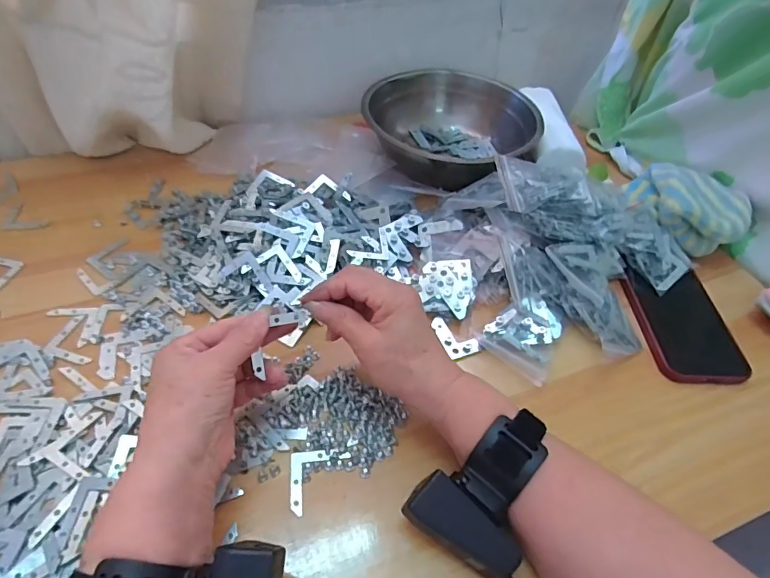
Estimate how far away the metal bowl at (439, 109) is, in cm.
57.3
